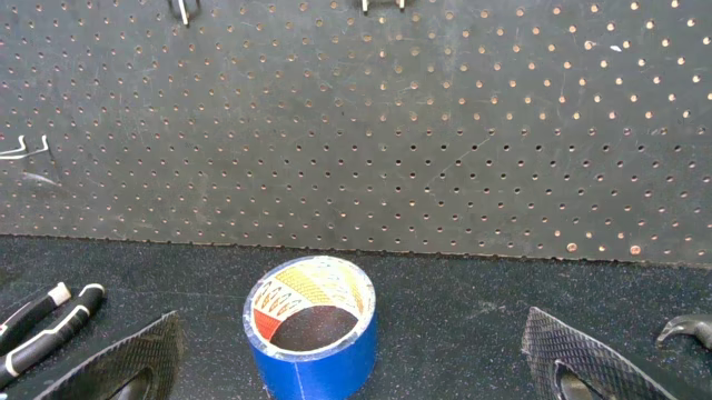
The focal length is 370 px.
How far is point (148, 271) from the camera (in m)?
0.35
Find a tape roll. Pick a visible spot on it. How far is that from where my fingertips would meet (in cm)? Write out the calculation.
Where the fingertips would meet: pixel (355, 315), depth ≈ 9.9 cm
Tape roll: pixel (309, 305), depth ≈ 29.1 cm
Forward = object depth - fingertip depth = 29.1 - 9.9 = 19.2 cm
Right of the fingertips ≈ -3.6 cm
Down from the fingertips ≈ 5.1 cm
Distance = √(forward² + right² + down²) = √(19.2² + (-3.6)² + 5.1²) = 20.2 cm
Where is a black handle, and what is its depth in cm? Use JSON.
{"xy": [46, 342], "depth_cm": 27.7}
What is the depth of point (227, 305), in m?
0.31
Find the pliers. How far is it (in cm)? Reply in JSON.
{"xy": [26, 355], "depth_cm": 26.8}
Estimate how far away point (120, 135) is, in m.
0.36
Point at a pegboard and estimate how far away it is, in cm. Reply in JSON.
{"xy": [468, 127], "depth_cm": 29.9}
